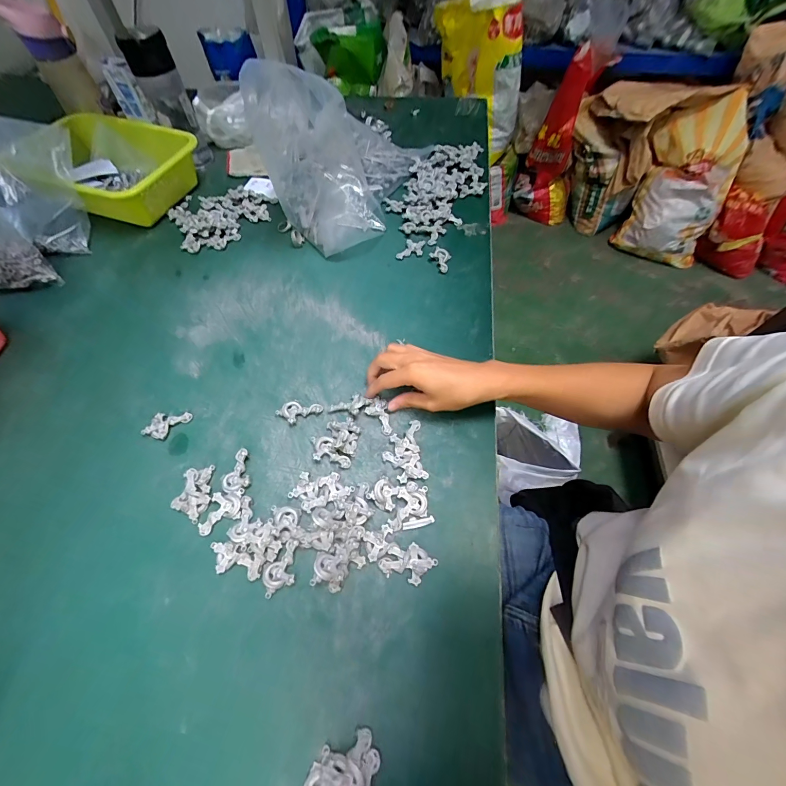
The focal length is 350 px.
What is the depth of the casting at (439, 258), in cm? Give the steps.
Edges: (431, 251), (447, 272)
True size ≈ 3.9 cm
Size in the image = sqrt((447 - 431)^2 + (272 - 251)^2) = 26 px
Depth = focal length * true size / size in the image = 350 * 3.9 / 26 = 52.5 cm
